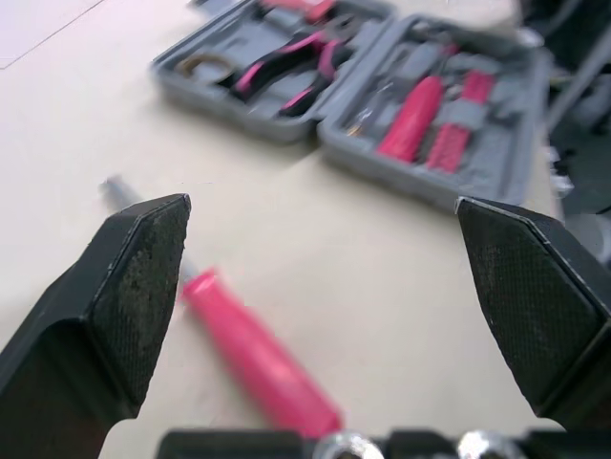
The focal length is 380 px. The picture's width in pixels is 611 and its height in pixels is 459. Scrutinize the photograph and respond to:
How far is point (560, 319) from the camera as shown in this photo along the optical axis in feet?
0.201

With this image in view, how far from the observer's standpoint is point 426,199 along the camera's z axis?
0.721 ft

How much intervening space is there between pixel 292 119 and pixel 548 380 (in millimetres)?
219

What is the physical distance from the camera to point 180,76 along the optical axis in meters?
0.266

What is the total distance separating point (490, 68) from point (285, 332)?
0.883 ft

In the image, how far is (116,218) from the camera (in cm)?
7.1

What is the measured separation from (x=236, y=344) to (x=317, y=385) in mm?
38

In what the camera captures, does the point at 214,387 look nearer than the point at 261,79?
Yes

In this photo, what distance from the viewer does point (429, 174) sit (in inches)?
8.24

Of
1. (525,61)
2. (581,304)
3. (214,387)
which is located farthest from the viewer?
(525,61)

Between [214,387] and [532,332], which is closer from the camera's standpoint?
[532,332]

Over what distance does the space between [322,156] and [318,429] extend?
0.173 meters

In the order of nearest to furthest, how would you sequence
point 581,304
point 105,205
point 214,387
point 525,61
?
point 581,304
point 214,387
point 105,205
point 525,61

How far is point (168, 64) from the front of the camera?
10.63 inches

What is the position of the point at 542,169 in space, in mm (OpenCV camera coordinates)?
(157, -39, 243)

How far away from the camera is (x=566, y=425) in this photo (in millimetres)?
62

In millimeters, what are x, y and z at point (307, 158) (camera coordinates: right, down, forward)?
(1, -48, 252)

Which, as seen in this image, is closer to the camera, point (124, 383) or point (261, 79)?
point (124, 383)

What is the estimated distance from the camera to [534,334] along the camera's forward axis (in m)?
0.068

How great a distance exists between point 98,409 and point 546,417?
79 millimetres

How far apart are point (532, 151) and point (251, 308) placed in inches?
7.95

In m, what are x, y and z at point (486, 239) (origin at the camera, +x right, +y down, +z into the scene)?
(0.042, 0.002, 0.085)

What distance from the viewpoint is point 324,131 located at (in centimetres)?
22.5
